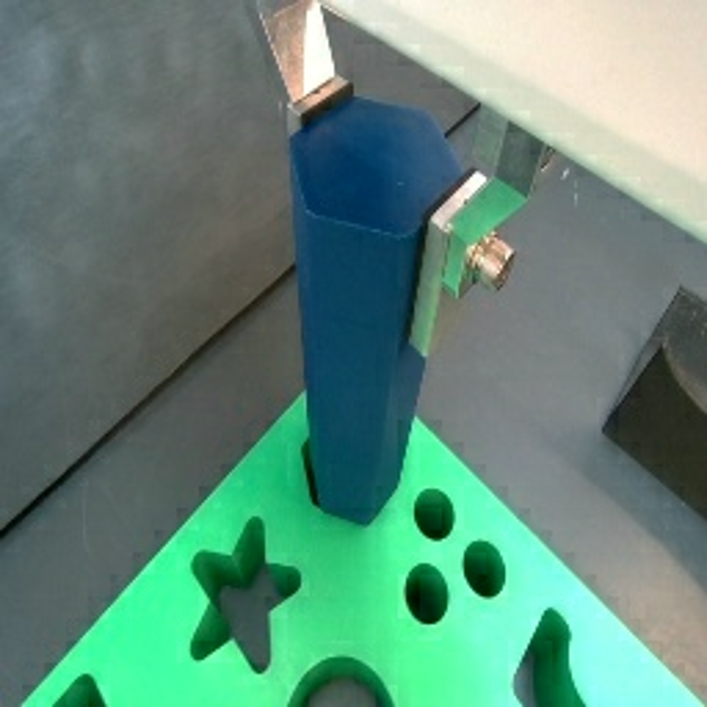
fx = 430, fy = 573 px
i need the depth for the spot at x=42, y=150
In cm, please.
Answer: 27.9 cm from the camera.
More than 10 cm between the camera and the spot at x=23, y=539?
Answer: Yes
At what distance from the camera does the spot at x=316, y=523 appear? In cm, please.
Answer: Roughly 23.3 cm from the viewpoint.
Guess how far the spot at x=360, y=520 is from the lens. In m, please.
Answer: Looks like 0.228 m.
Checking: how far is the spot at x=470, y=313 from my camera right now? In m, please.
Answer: About 0.366 m from the camera.
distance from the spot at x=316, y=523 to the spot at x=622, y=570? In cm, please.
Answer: Roughly 19.6 cm in a straight line.
